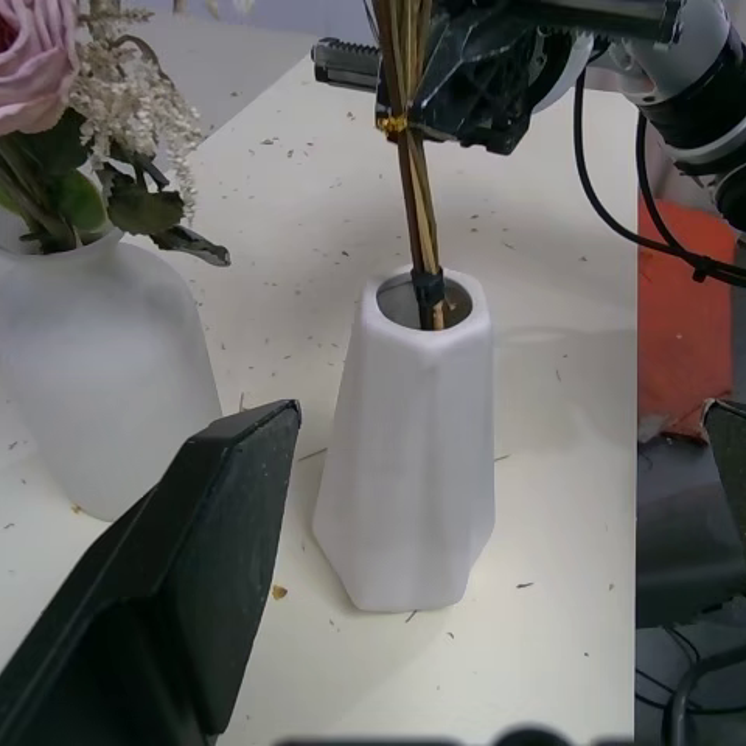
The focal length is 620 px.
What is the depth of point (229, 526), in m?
0.074
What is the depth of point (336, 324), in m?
0.373
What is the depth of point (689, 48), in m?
0.282
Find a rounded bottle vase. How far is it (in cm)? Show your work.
Pixel: (92, 364)
Edge pixels: (5, 390), (189, 291)
Size in pixels = √((189 − 5)² + (390 − 291)²) = 209 px
Actual size ≈ 7.6 cm
Depth = focal length × actual size ÷ size in pixels = 620 × 7.6 ÷ 209 = 22.5 cm
